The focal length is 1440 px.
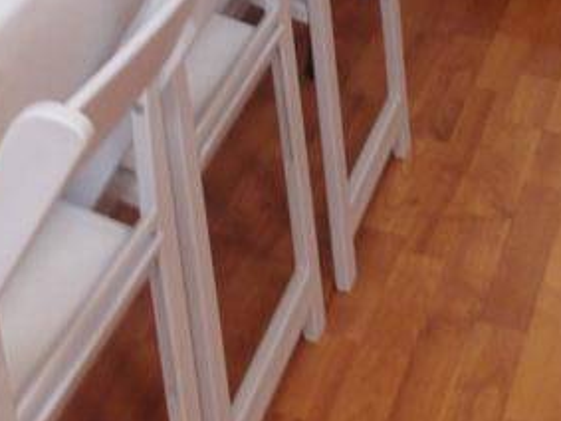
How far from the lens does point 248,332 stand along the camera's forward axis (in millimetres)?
1933

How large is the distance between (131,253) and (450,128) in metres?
1.14

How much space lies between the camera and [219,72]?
164 cm

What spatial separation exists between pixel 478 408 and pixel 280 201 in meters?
0.48

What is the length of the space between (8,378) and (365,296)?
934 mm

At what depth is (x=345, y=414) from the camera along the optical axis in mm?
1829

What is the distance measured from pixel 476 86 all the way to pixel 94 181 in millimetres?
1154

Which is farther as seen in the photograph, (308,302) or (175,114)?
(308,302)

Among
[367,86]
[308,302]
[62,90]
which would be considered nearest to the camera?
[62,90]

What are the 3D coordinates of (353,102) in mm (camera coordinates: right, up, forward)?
(122, 180, 2406)

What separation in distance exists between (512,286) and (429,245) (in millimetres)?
142

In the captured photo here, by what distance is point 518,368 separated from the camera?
75.4 inches

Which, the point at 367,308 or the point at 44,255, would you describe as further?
the point at 367,308

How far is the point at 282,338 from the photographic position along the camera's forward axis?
71.2 inches

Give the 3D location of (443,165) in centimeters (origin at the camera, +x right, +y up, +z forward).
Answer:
(26, 7, 229)

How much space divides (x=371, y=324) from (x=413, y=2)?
0.94m

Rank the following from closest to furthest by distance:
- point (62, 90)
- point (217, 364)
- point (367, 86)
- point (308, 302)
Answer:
1. point (62, 90)
2. point (217, 364)
3. point (308, 302)
4. point (367, 86)

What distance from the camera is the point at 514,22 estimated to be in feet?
8.84

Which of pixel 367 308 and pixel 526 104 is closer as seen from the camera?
pixel 367 308

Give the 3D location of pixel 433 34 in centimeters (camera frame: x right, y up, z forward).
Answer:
(28, 32, 263)

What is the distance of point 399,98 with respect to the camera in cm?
224

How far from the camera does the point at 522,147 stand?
235 cm

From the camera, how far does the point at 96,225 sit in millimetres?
1395
